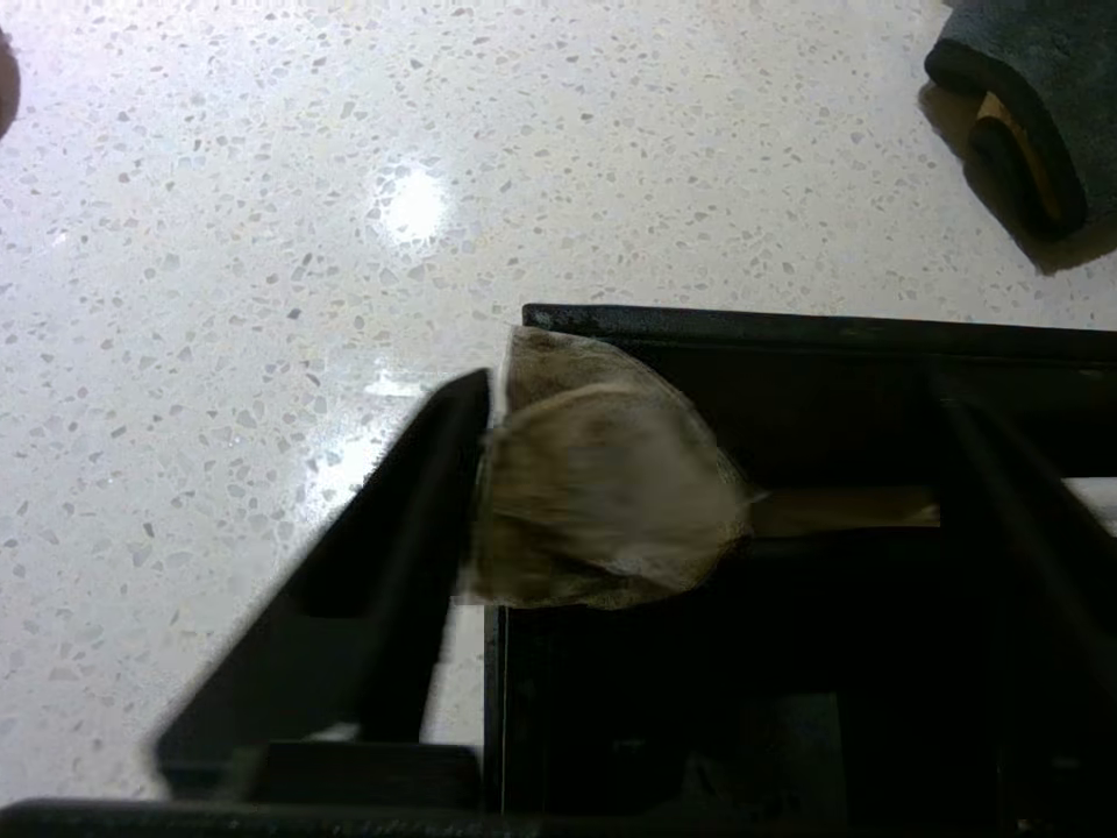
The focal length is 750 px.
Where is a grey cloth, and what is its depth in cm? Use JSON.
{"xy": [613, 492], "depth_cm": 9.4}
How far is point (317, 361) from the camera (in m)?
0.207
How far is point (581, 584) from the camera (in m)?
0.099
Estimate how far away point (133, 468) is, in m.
0.191
